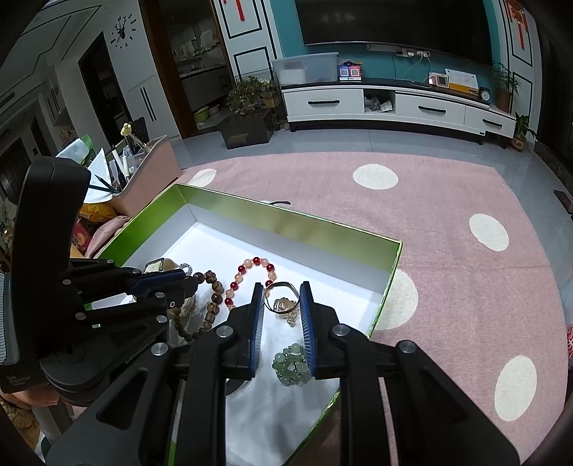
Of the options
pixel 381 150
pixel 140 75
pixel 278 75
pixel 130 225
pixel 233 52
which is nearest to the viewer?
pixel 130 225

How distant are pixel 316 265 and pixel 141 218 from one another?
218 mm

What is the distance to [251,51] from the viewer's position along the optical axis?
1424 millimetres

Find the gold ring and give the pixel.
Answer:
(284,305)

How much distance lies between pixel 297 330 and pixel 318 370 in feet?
0.405

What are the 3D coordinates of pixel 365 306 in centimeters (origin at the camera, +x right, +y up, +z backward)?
(7.3, -6.5, -17.8)

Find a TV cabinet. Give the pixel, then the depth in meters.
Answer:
(394, 104), 1.268 meters

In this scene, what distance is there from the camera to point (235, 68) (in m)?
1.572

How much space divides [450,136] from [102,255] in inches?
80.17

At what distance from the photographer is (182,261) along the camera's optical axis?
0.262 metres

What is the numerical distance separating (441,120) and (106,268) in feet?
6.257

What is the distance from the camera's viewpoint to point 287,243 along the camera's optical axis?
211 mm

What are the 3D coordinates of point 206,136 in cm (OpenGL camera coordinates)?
(-83.0, 103.9, -213.4)

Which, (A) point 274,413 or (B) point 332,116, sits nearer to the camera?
(A) point 274,413

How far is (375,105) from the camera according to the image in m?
1.350

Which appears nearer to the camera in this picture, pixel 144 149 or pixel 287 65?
pixel 144 149

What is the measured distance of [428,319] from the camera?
0.506 feet

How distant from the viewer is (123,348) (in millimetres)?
74

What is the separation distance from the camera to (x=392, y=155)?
342 millimetres
